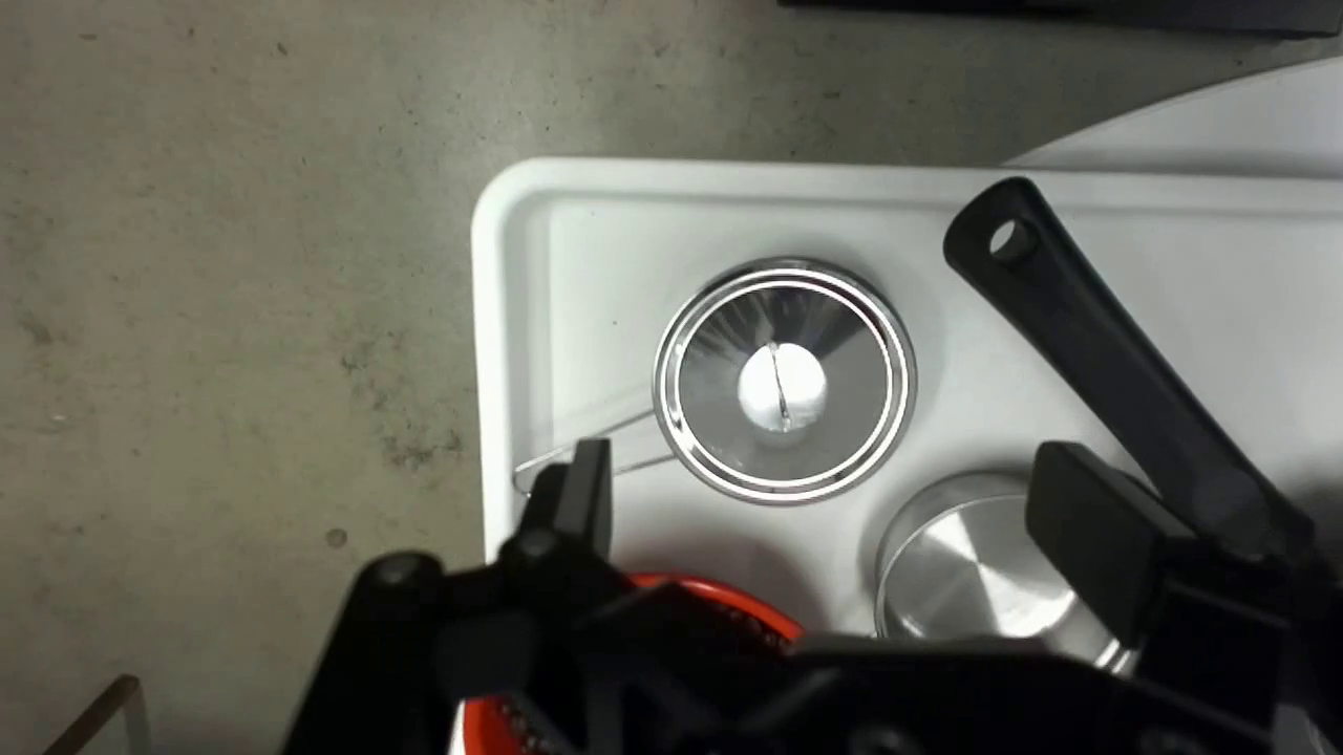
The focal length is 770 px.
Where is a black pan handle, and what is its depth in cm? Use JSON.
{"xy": [1112, 336], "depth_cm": 22.6}
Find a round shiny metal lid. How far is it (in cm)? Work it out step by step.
Pixel: (781, 452)
Edge pixels: (654, 381), (913, 381)
Span in pixels = 913 - 654 = 259 px
True span: about 9.9 cm
Distance = focal length * true span / span in pixels = 770 * 9.9 / 259 = 29.4 cm
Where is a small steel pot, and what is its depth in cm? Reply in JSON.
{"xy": [966, 567], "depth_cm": 32.3}
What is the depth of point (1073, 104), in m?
0.964
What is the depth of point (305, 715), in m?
0.083
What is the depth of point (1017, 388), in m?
0.314
